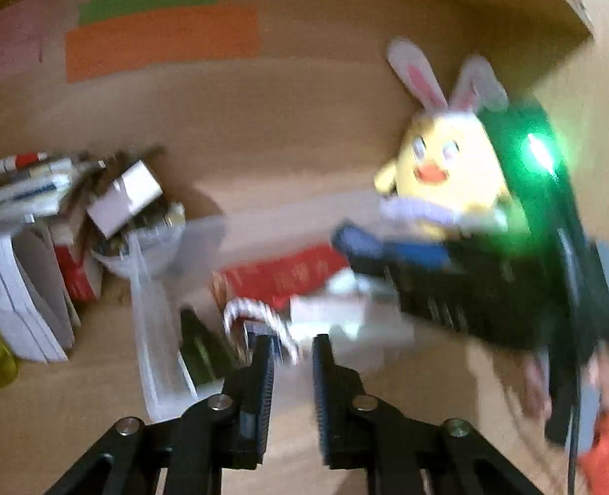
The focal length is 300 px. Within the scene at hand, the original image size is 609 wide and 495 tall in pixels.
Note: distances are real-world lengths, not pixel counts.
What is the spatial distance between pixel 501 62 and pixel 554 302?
39.9 centimetres

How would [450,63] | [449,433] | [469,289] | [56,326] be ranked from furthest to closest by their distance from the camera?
[450,63] > [56,326] > [469,289] > [449,433]

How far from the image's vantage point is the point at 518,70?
282 mm

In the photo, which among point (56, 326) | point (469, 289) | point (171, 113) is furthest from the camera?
point (171, 113)

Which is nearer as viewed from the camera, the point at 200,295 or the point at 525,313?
the point at 525,313

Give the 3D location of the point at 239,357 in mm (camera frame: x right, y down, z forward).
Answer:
(-48, 80, 209)

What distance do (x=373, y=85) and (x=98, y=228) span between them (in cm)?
36.6

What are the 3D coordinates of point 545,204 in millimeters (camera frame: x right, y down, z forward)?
(89, -18, 85)

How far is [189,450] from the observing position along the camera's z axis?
55mm

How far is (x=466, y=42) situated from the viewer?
0.341m

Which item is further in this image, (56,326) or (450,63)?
(450,63)

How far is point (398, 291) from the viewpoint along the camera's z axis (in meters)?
0.144

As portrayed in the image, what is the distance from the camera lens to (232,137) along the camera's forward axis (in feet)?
1.071

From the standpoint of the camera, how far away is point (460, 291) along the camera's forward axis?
11.8 cm

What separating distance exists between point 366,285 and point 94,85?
1.116 feet

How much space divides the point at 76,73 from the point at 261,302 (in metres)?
0.300

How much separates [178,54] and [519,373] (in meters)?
0.468

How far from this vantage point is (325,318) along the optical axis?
0.821 ft

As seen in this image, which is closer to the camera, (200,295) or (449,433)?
(449,433)

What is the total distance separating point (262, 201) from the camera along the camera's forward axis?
0.390 m

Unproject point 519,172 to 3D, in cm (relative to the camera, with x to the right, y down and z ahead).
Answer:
(8.0, -2.9, 9.0)

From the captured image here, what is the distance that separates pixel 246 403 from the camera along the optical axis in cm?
7.8

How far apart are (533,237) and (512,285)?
0.023 meters
